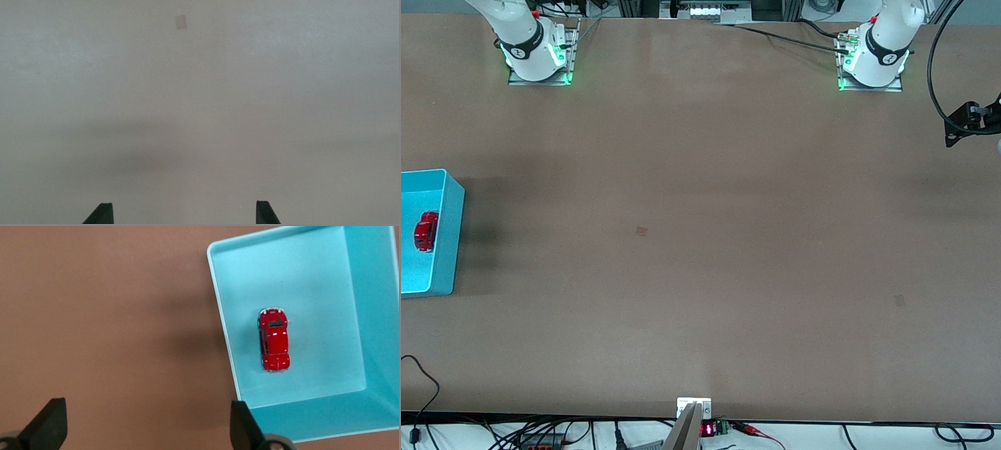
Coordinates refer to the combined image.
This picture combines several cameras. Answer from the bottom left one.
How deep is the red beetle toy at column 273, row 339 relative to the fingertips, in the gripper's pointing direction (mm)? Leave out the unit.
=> 292
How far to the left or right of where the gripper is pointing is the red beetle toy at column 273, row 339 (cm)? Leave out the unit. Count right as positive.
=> +18.5
